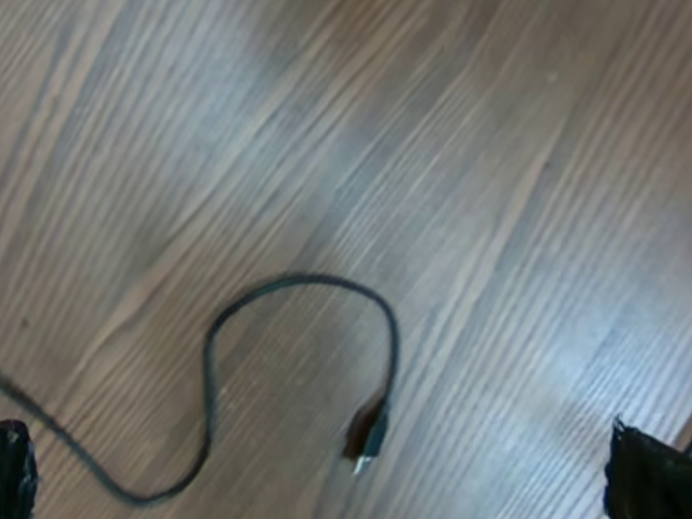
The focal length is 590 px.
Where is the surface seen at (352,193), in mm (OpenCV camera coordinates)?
(4, -41, 371)

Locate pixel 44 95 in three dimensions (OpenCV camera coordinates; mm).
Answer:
(-180, -98, 345)

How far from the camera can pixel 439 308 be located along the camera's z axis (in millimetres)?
385

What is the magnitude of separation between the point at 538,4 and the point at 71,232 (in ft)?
1.058

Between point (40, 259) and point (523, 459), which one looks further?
point (523, 459)

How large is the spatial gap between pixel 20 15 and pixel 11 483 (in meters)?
0.339

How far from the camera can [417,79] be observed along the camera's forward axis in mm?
368

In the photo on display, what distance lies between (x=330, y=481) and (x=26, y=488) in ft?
1.040

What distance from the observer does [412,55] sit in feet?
1.202

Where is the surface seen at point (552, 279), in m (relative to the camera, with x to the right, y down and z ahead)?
(0.135, 0.013, 0.391)

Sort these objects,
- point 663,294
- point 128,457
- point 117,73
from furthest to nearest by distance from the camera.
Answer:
point 663,294
point 128,457
point 117,73

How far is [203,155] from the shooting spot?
359mm

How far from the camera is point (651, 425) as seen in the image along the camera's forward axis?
0.409m

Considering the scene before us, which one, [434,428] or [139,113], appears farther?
[434,428]

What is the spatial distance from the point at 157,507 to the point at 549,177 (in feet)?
1.076

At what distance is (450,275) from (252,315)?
0.129 metres

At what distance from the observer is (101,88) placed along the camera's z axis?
34.8 cm

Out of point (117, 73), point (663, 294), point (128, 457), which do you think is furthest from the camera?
point (663, 294)

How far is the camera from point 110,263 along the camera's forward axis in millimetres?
359

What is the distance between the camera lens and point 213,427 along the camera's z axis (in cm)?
37.5

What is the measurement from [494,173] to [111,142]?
238mm

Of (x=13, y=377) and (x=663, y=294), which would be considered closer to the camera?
(x=13, y=377)

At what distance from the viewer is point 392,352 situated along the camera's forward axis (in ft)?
1.259
